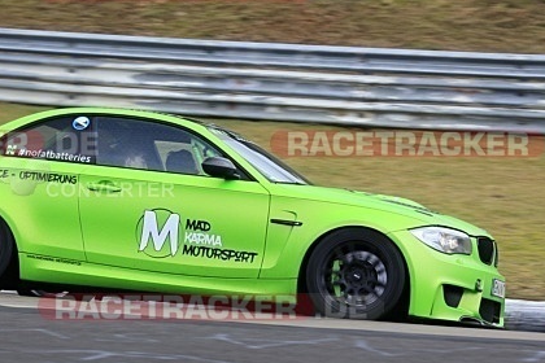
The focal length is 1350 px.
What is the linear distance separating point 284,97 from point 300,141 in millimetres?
776

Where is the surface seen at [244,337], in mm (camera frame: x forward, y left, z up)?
(7781, 161, -902)

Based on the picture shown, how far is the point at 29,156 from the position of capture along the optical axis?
9387mm

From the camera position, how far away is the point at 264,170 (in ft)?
30.4

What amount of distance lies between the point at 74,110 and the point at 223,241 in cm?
150

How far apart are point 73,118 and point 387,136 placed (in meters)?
7.07

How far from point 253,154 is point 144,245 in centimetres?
109

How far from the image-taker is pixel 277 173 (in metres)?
9.44

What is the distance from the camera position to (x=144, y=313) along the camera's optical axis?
853 cm

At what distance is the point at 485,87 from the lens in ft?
51.4

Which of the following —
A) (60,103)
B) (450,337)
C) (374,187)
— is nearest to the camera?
(450,337)

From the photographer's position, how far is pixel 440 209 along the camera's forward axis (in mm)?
13082

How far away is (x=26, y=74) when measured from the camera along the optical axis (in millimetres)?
16817

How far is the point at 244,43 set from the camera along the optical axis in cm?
1627

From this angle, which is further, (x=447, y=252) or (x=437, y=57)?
(x=437, y=57)

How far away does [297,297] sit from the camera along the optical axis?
8.83 metres

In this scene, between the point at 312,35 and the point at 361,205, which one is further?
the point at 312,35

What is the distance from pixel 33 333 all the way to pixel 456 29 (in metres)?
12.0

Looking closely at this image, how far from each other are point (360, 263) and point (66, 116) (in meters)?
2.36

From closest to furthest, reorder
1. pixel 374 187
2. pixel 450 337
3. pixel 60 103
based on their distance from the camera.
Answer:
pixel 450 337 → pixel 374 187 → pixel 60 103

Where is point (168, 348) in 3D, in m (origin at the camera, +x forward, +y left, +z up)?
(7.25, 0.56, -0.90)

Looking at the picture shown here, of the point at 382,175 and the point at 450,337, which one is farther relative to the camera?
the point at 382,175

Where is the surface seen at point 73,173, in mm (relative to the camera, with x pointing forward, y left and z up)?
(9209, 1367, 58)
